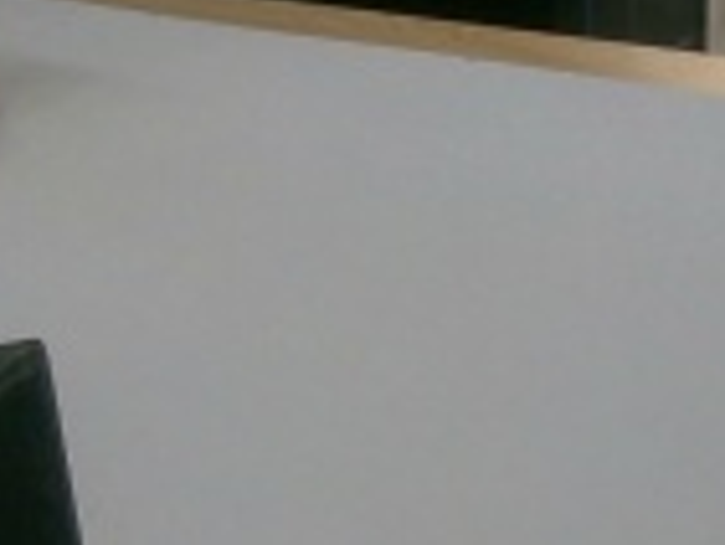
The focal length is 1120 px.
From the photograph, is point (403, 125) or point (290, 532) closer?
point (290, 532)

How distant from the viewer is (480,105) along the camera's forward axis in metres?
0.449

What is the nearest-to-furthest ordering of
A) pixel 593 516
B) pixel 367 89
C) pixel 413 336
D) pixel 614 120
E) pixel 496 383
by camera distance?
pixel 593 516 → pixel 496 383 → pixel 413 336 → pixel 614 120 → pixel 367 89

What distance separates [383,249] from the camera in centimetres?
35.0

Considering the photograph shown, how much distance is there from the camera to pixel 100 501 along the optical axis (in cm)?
26.0

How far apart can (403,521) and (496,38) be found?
0.392 metres

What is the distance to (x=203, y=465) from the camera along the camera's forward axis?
0.265m

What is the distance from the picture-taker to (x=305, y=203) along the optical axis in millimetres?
389

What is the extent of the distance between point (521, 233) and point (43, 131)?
22.7 centimetres

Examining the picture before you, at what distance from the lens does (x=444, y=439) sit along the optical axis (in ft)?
0.851

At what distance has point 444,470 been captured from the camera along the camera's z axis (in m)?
0.249

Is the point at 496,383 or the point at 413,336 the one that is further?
the point at 413,336

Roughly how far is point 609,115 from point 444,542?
241 millimetres

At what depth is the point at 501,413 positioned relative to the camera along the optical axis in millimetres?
264

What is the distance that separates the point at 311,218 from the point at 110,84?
0.188 m

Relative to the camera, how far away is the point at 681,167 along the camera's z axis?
374mm

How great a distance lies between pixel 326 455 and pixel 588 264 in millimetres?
106

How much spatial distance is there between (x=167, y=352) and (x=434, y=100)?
0.193 metres

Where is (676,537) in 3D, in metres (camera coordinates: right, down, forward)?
(0.063, 0.053, 0.216)

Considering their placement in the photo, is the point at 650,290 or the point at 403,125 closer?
the point at 650,290

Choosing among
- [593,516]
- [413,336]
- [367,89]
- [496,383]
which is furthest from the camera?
[367,89]

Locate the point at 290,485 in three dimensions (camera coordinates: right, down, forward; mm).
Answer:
(-15, 48, 253)

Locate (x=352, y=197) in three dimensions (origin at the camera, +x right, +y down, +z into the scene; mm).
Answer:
(-2, -24, 389)
